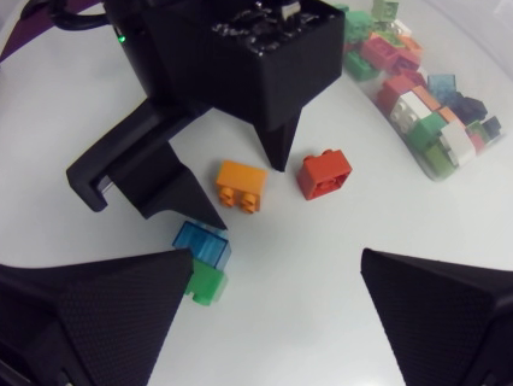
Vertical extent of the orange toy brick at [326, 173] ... 3.2cm
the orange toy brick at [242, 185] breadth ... 3.1cm
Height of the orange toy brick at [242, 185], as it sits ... 3.1cm
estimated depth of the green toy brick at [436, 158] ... 21.9cm
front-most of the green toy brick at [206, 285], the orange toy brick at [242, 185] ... the green toy brick
